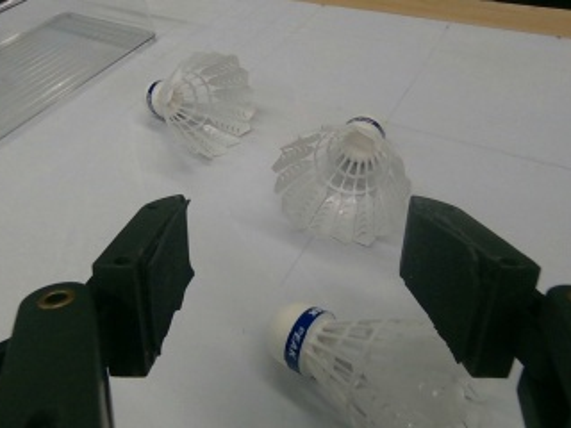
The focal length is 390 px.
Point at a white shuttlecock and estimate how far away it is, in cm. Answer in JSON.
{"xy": [200, 100], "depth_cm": 26.9}
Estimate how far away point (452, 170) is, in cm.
22.0
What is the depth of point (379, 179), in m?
0.22
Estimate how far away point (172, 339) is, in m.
0.17
